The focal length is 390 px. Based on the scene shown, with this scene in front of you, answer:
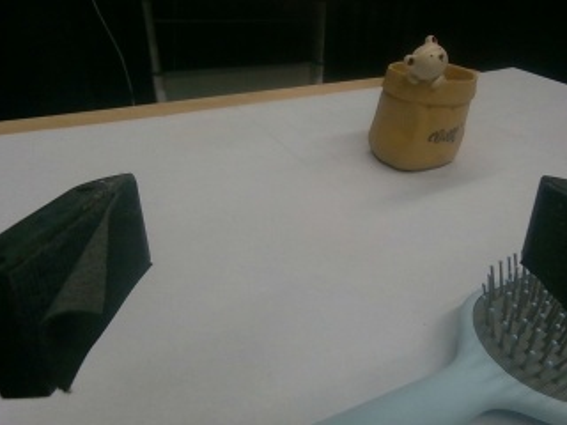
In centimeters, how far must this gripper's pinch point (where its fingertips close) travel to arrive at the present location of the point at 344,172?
22.2

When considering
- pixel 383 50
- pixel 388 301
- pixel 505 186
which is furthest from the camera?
pixel 383 50

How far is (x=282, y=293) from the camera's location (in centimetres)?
20.8

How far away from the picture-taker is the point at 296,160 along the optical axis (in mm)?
341

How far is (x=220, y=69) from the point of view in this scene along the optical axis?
175.8cm

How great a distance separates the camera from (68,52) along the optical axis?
1.391 meters

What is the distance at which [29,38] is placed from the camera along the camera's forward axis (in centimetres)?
135.5

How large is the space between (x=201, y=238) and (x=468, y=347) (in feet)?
0.538

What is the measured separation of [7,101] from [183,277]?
64.72 inches

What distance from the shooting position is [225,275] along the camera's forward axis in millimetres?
219

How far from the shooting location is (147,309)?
7.85 inches

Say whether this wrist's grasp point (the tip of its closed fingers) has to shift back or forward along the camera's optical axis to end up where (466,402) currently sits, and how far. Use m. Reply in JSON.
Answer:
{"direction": "forward", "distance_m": 0.033}

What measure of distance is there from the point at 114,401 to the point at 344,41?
1.980 metres

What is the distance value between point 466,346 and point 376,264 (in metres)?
0.078

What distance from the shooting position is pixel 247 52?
5.935 feet

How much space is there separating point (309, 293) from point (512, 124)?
0.371m

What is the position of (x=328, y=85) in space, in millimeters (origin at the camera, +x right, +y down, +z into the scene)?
(68, -189, 570)

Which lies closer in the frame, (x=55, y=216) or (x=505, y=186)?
(x=55, y=216)

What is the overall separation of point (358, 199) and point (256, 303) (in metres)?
0.126

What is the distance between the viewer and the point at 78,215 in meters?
0.071

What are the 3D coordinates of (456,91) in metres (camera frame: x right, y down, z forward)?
(0.136, -0.096, 0.291)

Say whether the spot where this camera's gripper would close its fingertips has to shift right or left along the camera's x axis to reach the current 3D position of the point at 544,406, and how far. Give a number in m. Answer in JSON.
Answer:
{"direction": "right", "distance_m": 0.084}

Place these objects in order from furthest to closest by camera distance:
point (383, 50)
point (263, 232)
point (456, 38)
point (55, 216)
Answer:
point (383, 50) → point (456, 38) → point (263, 232) → point (55, 216)

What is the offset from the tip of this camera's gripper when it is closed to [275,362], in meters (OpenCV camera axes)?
(-0.018, 0.072, 0.067)

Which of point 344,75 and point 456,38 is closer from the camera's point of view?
point 456,38

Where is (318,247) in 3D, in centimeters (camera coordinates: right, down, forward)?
(2.2, 2.2, 24.1)

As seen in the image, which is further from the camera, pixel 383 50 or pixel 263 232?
pixel 383 50
